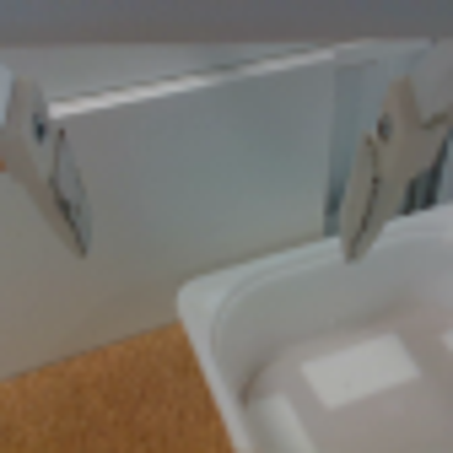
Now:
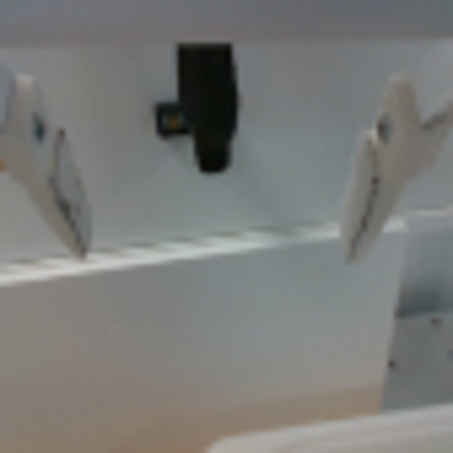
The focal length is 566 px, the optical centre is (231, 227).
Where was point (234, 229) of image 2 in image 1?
[175, 70]
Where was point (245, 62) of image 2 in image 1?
out of view
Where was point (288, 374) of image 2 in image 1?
[239, 224]
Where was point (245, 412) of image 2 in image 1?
[203, 269]
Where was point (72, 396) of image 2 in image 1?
[35, 267]
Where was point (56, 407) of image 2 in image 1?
[19, 281]
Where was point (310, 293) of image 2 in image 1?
[251, 133]
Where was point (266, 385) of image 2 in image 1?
[220, 238]
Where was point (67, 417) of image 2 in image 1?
[31, 293]
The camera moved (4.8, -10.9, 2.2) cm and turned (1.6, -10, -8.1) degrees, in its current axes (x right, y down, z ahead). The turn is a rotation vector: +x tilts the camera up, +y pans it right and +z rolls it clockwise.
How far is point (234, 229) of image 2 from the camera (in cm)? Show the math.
Same point in image 1: (175, 70)
Lens distortion: small
Corrected for the turn = (175, 70) rotated by (-1.6, 10, 8.1) degrees = (295, 87)
Parallax in y = 87 - 229 = -142 px
Pixels from centre = 87 - 227 = -140 px
Depth = (focal length × move down - pixels from centre × move ahead) / parallax = (566 × (-10.9) - (-140) × 2.2) / (-142) = (-6169.4 - (-308)) / (-142) = -5861.4 / (-142) = 41.3 cm
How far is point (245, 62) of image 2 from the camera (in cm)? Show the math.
Same point in image 1: out of view, so can't triangulate
Depth ≈ 34.6 cm
